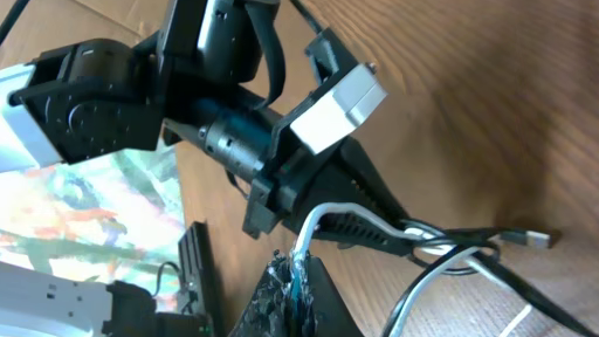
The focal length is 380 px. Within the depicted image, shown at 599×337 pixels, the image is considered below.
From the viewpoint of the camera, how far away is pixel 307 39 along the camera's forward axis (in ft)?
2.025

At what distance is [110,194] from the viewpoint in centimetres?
100.7

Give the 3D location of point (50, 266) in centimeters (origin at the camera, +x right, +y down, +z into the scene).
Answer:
(-72.2, 28.4, 108.1)

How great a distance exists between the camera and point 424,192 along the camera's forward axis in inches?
14.11

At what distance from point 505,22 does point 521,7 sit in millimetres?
17

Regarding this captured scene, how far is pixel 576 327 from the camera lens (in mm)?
244

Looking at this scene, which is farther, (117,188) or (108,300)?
(117,188)

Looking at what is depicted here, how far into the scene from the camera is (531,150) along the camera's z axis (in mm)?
299

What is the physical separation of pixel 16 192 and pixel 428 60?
0.997 metres

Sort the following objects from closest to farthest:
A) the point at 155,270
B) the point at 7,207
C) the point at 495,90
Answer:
the point at 495,90 < the point at 7,207 < the point at 155,270

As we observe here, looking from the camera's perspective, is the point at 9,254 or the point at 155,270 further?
the point at 155,270

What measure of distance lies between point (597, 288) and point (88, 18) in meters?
0.864

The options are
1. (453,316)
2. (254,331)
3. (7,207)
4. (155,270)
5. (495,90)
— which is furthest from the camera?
(155,270)

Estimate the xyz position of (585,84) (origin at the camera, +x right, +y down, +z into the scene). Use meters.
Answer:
(0.213, -0.062, 0.285)

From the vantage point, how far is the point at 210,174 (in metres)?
0.717

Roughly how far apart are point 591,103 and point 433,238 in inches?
6.25

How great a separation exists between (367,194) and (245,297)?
1.050 feet

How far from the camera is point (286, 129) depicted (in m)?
0.223

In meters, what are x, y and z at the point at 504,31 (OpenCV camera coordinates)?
(0.189, -0.127, 0.350)

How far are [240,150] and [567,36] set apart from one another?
27.7 cm

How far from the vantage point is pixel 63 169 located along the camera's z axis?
3.016 ft

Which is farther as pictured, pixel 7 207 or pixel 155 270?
pixel 155 270

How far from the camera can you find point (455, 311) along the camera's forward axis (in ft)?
0.993
